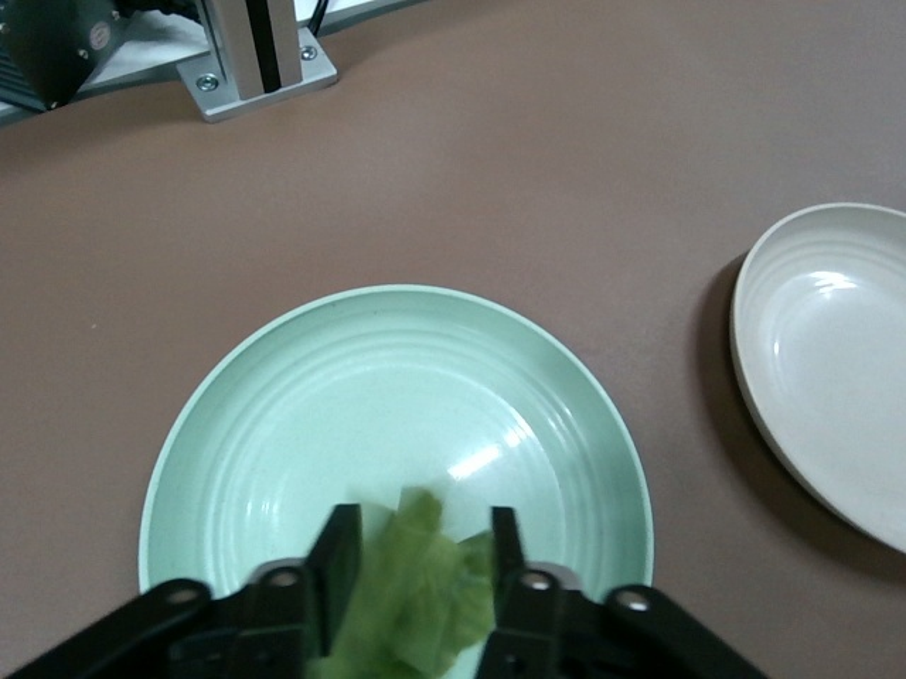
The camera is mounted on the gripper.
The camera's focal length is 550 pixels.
The arm brings its fingertips to the mint-green plate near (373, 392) by translating the gripper 2.7 centimetres to the left, 3.5 centimetres up and 8.1 centimetres forward.
